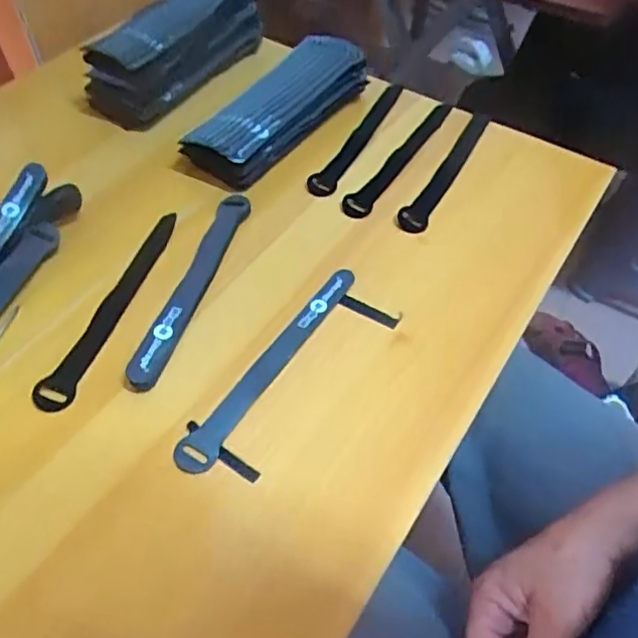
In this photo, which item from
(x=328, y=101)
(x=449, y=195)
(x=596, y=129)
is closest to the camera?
(x=449, y=195)

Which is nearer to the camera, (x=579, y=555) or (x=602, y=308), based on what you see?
(x=579, y=555)

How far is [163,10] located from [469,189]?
0.39m

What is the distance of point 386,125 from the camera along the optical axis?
23.45 inches

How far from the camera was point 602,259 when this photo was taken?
1.09 m

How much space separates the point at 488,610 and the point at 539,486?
7.94 inches

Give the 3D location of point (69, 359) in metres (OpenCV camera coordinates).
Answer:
(-0.181, 0.030, 0.429)

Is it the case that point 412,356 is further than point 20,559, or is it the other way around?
point 412,356

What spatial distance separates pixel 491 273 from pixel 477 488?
0.675ft

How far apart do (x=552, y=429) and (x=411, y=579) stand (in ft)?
0.67

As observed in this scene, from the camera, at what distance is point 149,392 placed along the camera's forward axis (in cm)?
41.1

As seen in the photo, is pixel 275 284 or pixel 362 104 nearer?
pixel 275 284

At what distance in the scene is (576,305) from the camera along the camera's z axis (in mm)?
1144

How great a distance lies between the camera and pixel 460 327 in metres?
0.45

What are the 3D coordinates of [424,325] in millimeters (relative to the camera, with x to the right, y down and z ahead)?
(80, 5, 450)

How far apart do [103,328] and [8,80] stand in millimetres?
428

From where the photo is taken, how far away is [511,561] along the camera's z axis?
1.281 ft

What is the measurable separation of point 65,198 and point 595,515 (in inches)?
18.10

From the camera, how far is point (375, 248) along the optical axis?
0.50 m

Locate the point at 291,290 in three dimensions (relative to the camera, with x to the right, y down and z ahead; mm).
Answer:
(-22, -23, 468)

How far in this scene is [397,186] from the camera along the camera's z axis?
1.763ft

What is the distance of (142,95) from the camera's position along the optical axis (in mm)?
572

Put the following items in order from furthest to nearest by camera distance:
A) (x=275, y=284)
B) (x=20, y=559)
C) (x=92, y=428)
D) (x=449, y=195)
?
(x=449, y=195) > (x=275, y=284) > (x=92, y=428) > (x=20, y=559)
